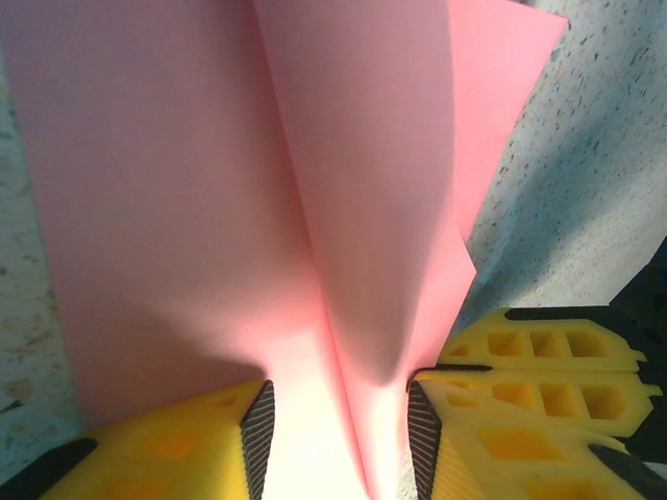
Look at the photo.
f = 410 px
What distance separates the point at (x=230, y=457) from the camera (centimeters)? 6.2cm
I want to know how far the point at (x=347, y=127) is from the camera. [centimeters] 6.6cm
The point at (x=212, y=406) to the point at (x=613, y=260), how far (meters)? 0.346m
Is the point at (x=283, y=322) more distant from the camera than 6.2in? no
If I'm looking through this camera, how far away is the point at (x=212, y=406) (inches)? 2.9in
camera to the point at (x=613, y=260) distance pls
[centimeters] 31.8cm
